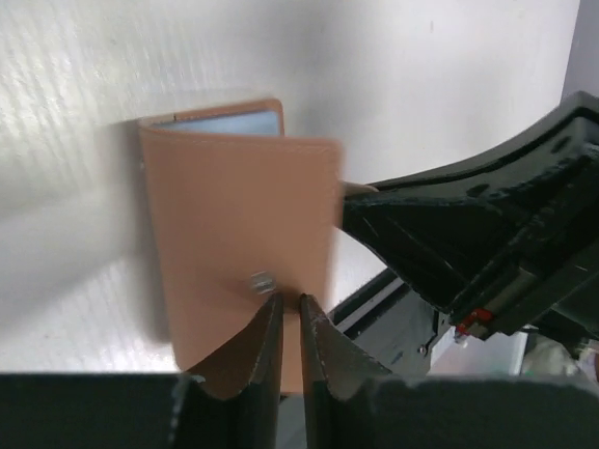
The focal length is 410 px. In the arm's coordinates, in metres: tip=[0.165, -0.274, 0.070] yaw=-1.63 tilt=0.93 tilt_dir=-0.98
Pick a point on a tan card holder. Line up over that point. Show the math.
Tan card holder: pixel (245, 196)
Going straight down, the gripper lands at: (264, 290)
Error right in the picture ≈ -0.004 m
Error up in the picture ≈ 0.037 m
Picture right, in the arm's axes = (cos(yaw), sin(yaw)) = (cos(-1.63), sin(-1.63)) = (-0.059, -0.998)
Picture up, in the arm's axes = (-sin(yaw), cos(yaw)) = (0.998, -0.059)
Move = error right × picture right + error up × picture up = -0.004 × (-0.059, -0.998) + 0.037 × (0.998, -0.059) = (0.037, 0.002) m
Target = tip + move = (0.165, -0.274) + (0.037, 0.002) = (0.202, -0.272) m
Distance to move = √(0.037² + 0.002²) = 0.037 m
Lined up already (within 0.02 m)? 0.037 ≥ 0.02, so no
